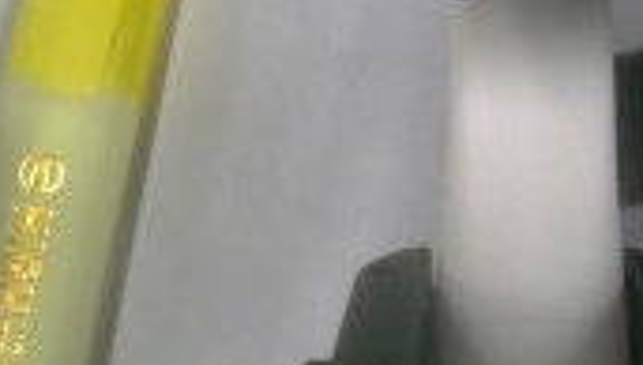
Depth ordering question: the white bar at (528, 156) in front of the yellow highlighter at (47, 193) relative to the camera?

yes

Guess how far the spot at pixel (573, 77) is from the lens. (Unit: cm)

roughly 8.4 centimeters

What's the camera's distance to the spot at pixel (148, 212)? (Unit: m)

roughly 0.168 meters

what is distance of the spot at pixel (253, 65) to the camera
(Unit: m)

roughly 0.176 meters

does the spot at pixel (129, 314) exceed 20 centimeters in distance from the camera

no

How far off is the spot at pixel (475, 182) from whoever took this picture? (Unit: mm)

roughly 83 millimeters

